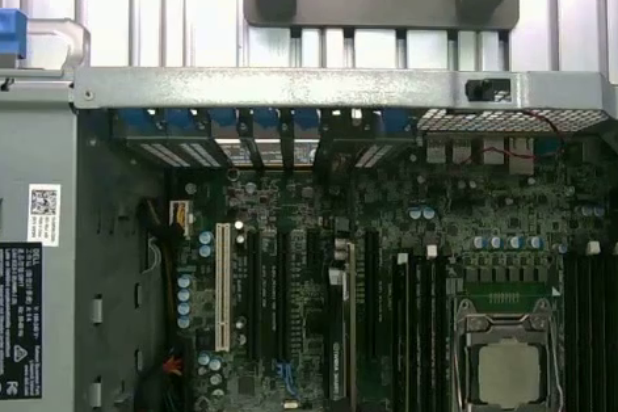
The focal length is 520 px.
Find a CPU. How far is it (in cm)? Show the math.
Position in the image: (509, 370)
Opposite edges: (509, 339), (509, 408)
Size in pixels = 408 − 339 = 69 px
Actual size ≈ 4.8 cm
Depth = focal length × actual size ÷ size in pixels = 520 × 4.8 ÷ 69 = 36.2 cm
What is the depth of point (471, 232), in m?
0.370
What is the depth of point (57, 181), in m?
0.214
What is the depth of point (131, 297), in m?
0.289
